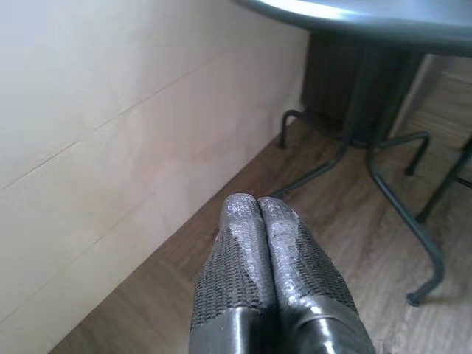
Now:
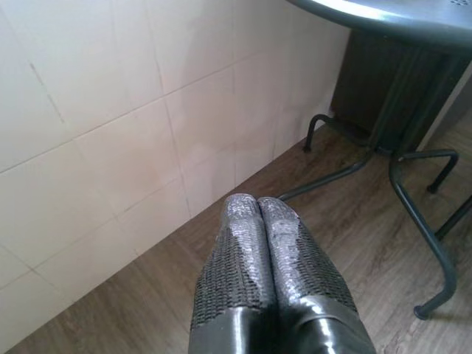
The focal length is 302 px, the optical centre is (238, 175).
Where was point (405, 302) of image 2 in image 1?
[397, 290]
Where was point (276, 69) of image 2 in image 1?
[240, 70]
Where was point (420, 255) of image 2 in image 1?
[405, 240]
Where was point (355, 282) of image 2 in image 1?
[346, 277]
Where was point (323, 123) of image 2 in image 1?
[294, 118]
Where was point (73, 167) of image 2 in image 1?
[28, 206]
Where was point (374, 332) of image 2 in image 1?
[370, 326]
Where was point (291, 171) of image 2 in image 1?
[269, 171]
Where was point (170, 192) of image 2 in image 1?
[145, 212]
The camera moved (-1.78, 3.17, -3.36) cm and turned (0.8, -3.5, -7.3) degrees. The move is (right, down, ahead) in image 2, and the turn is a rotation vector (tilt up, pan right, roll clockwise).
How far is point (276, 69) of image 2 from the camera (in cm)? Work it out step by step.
Match in image 1: (240, 70)
Lens distortion: small
Corrected for the turn = (240, 70) rotated by (-0.8, 3.5, 7.3) degrees = (271, 77)
Parallax in y = 77 − 69 = 8 px, too small to triangulate
Estimated depth ≈ 82.0 cm
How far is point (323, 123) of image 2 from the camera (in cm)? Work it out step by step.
Match in image 1: (294, 118)
Lens distortion: small
Corrected for the turn = (294, 118) rotated by (-0.8, 3.5, 7.3) degrees = (320, 130)
Parallax in y = 130 − 123 = 7 px, too small to triangulate
Estimated depth ≈ 124.8 cm
